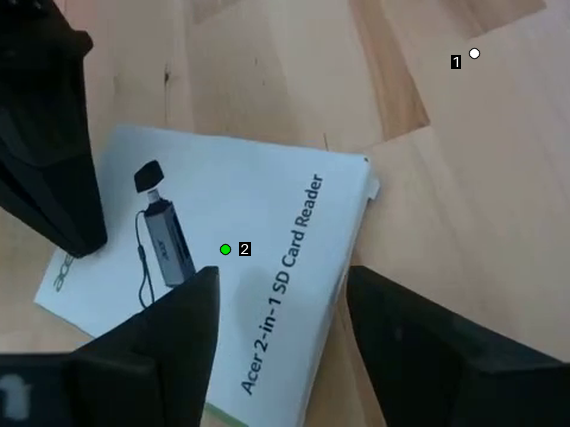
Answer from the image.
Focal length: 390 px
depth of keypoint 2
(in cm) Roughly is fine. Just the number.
13
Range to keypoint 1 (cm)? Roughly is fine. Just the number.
13
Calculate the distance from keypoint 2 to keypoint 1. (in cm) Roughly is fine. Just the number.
11
